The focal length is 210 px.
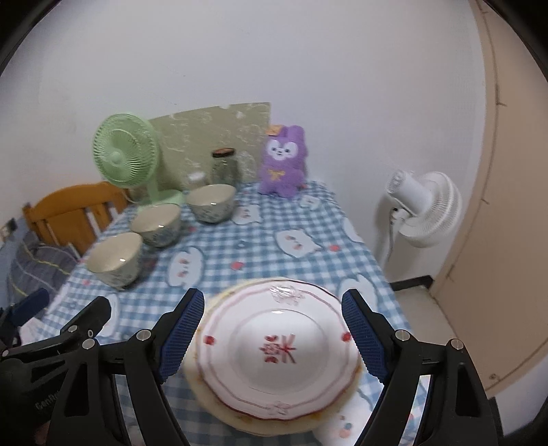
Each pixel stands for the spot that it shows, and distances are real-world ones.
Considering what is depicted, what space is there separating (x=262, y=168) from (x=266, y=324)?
47.5 centimetres

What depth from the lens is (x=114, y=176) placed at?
431mm

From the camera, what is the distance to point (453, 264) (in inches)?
34.88

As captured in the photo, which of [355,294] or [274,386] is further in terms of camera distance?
[274,386]

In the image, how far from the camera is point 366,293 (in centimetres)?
30.8

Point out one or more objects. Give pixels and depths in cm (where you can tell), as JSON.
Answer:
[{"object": "red-patterned plate", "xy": [277, 347], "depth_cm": 22.2}, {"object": "yellowish plate", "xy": [247, 420]}]

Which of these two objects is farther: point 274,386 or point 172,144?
point 172,144

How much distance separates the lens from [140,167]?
1.435ft

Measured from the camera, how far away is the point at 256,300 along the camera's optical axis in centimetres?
26.2

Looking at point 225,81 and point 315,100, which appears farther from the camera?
point 315,100

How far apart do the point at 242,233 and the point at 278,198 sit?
7.77 inches

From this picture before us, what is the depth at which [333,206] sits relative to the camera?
1.735ft

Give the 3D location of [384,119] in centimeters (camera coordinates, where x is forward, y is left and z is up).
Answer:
(59.1, -39.9, 41.3)

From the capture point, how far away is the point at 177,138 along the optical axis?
1.950 feet

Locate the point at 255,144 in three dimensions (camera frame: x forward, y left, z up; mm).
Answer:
(636, 54, 293)

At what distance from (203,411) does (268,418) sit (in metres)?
0.091

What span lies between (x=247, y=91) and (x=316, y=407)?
2.374 ft

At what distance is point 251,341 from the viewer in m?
0.229
